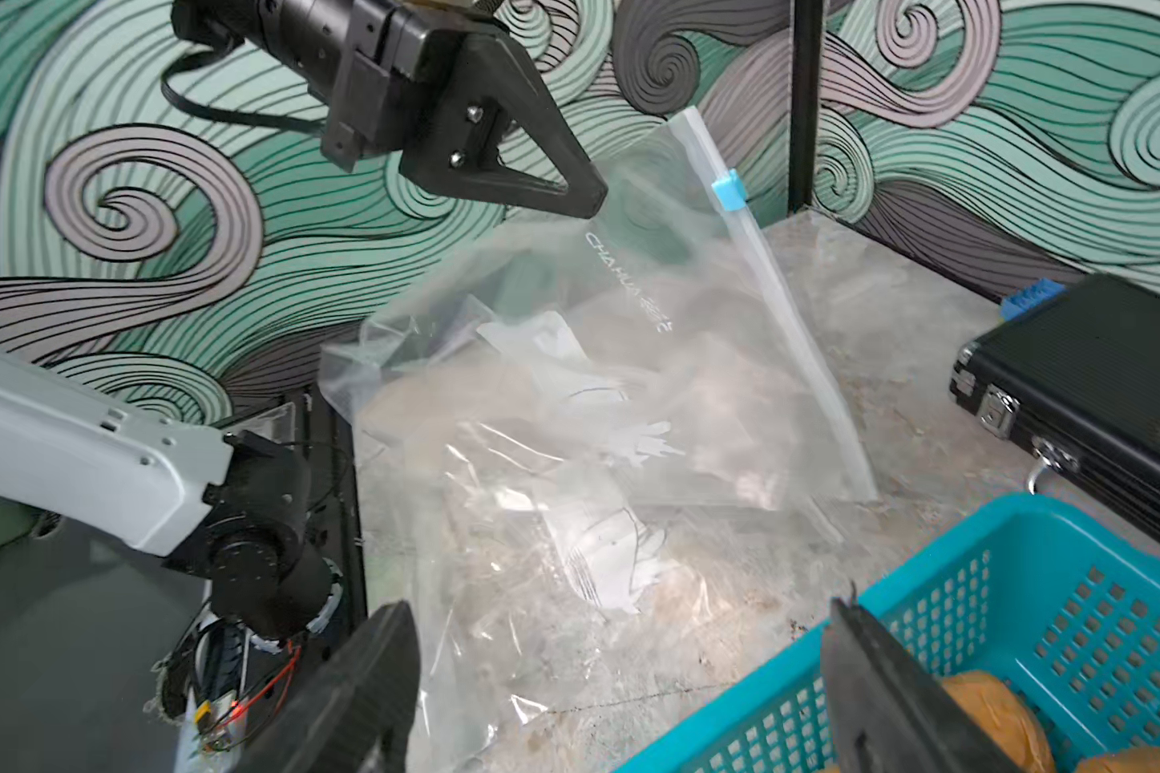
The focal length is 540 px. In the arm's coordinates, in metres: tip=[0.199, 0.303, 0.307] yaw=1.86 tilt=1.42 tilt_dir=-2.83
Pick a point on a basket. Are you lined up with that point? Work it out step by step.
Basket: pixel (1033, 599)
Going straight down, the gripper lands: below the picture
Offset right in the picture ~ 0.227 m
Offset up in the picture ~ 0.138 m
Picture right, in the arm's axes = (cos(yaw), sin(yaw)) = (cos(1.86), sin(1.86)) = (-0.285, 0.958)
Picture up, in the arm's axes = (-sin(yaw), cos(yaw)) = (-0.958, -0.285)
Move = offset right * picture right + offset up * picture up = 0.227 * (-0.285, 0.958) + 0.138 * (-0.958, -0.285) = (-0.197, 0.178) m
Goal = tip + move = (0.199, 0.303) + (-0.197, 0.178) = (0.002, 0.481) m
Distance to move = sqrt((-0.197)**2 + 0.178**2) = 0.266 m
Lined up (within 0.02 m)? 0.266 >= 0.02, so no
